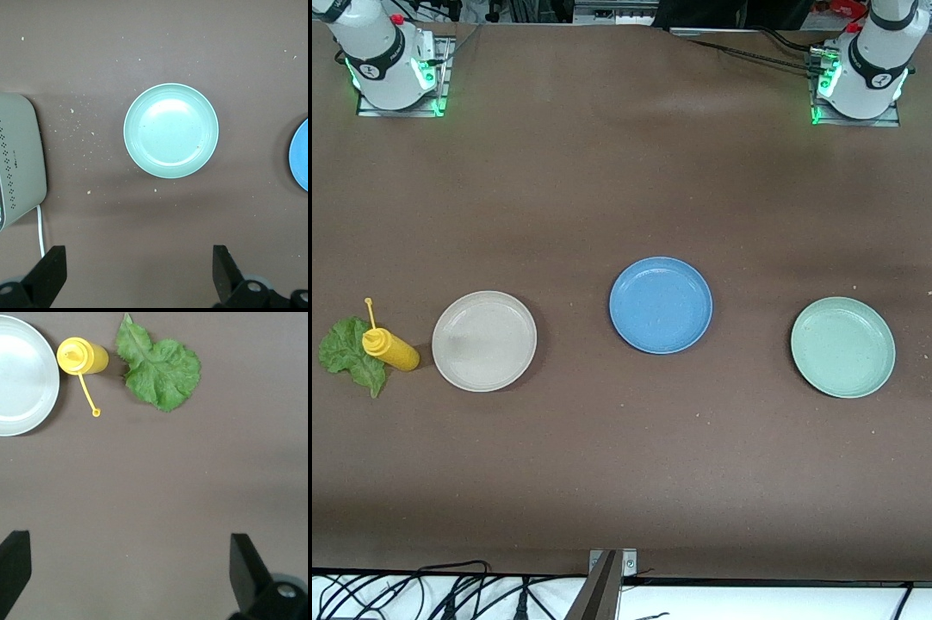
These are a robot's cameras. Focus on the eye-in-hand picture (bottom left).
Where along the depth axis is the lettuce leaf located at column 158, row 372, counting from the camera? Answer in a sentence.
Its depth is about 561 millimeters.
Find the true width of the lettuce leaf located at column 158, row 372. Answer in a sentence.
My estimate is 102 millimeters.
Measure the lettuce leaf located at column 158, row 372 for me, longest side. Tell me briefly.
close to 144 millimeters
